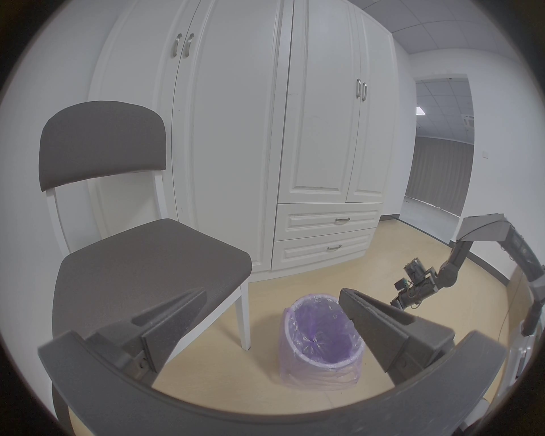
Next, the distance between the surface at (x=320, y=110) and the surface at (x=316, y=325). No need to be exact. ~81 centimeters.
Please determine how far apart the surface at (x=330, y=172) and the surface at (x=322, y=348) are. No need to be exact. ~70 centimeters.
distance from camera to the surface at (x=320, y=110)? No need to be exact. ~51 centimeters.
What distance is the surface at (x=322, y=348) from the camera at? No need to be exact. ~36 centimeters.
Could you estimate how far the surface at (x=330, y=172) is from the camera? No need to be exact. ~65 centimeters.
